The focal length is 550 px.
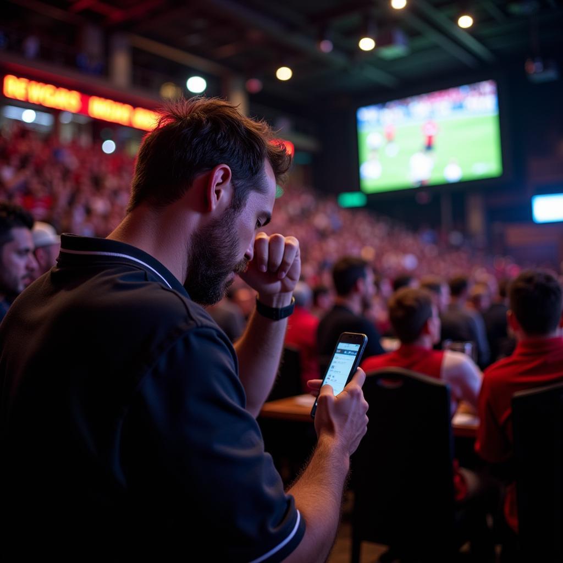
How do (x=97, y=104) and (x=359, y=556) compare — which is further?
(x=97, y=104)

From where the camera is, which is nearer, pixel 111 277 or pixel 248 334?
pixel 111 277

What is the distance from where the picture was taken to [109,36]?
44.9 ft

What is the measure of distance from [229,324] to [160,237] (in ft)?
12.7

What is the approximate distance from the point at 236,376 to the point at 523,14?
43.7 feet

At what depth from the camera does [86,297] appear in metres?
0.83

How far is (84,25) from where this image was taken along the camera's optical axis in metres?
13.0

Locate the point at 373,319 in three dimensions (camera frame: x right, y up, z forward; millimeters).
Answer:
(1089, -452, 6488)

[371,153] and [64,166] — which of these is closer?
[64,166]

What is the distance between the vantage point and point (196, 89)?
15820mm

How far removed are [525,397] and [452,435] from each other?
13.4 inches

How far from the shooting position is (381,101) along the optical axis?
39.2 feet

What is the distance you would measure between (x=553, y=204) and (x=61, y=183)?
727 centimetres

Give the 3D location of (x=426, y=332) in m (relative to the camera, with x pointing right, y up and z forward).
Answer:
(0.70, -0.25, 2.66)

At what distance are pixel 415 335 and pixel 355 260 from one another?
1.53m

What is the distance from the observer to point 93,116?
12938 mm

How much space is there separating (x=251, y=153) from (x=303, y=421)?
7.68ft

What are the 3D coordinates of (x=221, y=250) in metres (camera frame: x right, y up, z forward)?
(-0.11, 0.06, 1.03)

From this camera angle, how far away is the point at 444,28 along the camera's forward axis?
12.9 m

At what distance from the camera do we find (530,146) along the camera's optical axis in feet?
57.7

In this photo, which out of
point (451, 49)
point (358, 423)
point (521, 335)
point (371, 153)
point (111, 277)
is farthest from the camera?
point (451, 49)

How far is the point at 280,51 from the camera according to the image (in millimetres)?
14352

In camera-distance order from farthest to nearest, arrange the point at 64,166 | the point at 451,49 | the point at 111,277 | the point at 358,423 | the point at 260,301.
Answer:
the point at 451,49
the point at 64,166
the point at 260,301
the point at 358,423
the point at 111,277
